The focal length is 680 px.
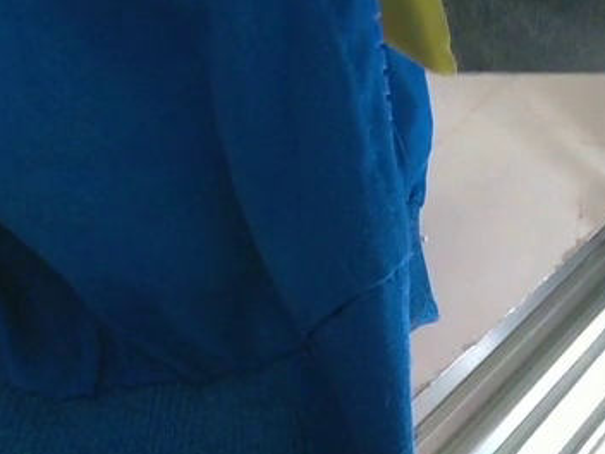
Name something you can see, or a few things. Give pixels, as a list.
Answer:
- jacket (105, 196)

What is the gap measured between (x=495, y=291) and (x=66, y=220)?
222mm

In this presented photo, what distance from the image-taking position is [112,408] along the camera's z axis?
0.474 feet

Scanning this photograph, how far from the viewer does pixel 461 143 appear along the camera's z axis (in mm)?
303

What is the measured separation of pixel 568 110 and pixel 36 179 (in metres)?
0.290

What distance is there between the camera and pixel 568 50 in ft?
0.377

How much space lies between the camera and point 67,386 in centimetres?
14.6

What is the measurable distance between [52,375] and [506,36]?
0.112 metres

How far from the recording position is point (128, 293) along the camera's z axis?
136 mm

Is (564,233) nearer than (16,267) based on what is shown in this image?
No

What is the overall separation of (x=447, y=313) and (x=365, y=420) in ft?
0.718

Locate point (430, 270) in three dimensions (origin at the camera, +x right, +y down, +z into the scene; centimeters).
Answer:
(5.5, 1.9, 28.6)

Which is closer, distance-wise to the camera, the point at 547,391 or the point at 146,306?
the point at 146,306

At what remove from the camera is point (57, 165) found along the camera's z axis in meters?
0.125

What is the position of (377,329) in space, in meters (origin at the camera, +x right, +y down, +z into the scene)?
(0.009, 0.012, 0.079)

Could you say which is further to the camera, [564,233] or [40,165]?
[564,233]

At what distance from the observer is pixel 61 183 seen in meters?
0.126

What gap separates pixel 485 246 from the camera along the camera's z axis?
30.4 cm
